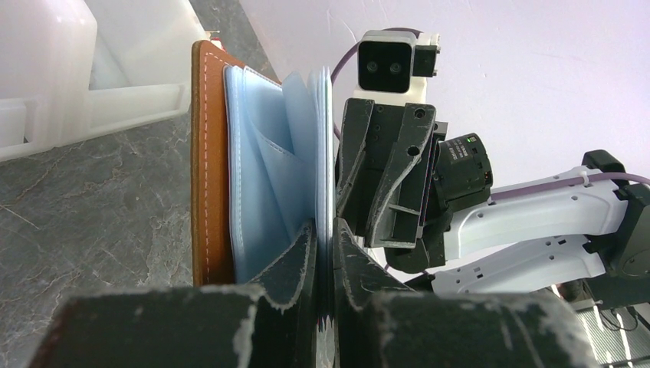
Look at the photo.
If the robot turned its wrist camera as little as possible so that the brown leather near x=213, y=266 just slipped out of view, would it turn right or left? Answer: right
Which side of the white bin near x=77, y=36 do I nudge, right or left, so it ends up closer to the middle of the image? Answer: left
